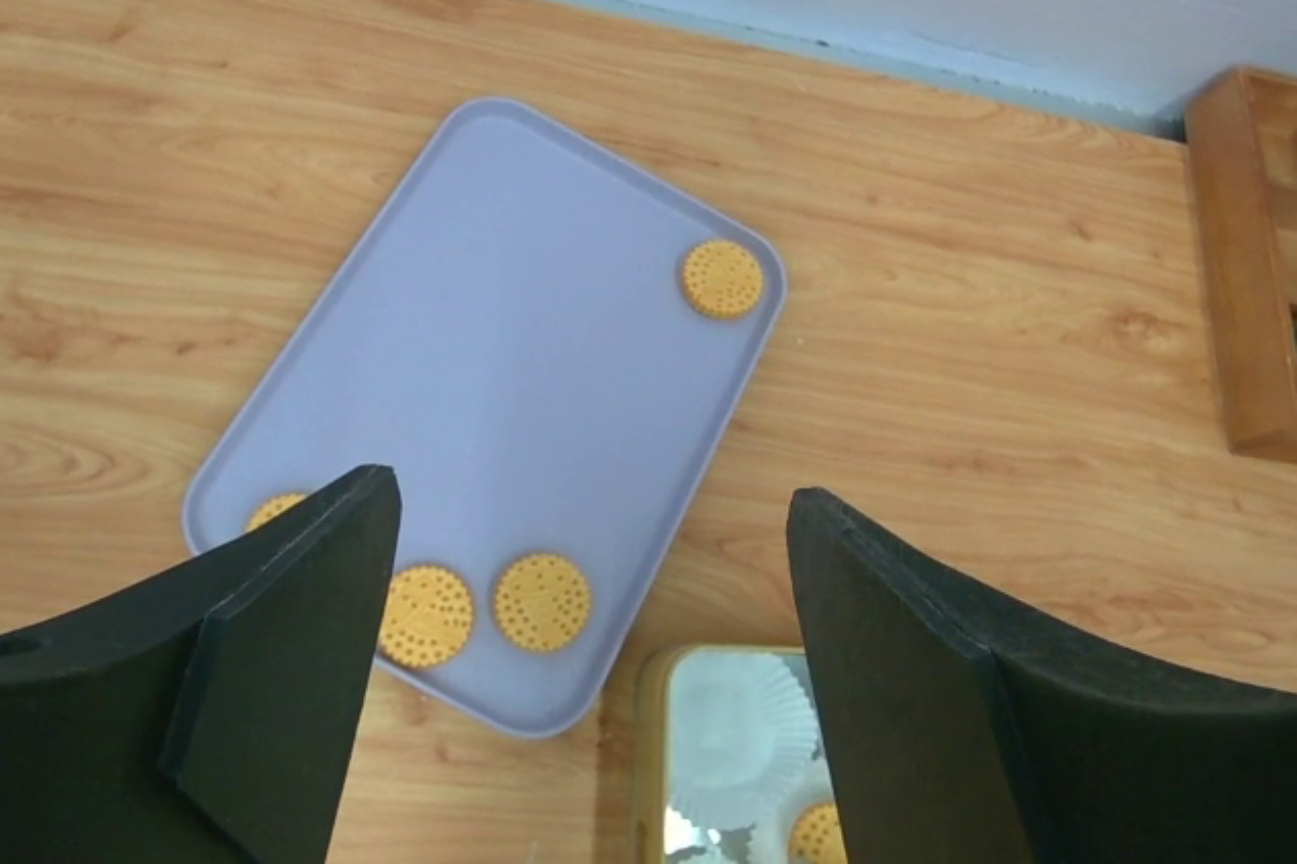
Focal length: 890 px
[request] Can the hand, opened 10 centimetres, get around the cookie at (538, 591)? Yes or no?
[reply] Yes.
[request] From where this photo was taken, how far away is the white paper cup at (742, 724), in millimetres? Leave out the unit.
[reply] 425
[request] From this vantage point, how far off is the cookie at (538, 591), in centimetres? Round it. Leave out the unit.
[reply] 44
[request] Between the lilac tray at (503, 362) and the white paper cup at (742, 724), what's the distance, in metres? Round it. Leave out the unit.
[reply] 0.22
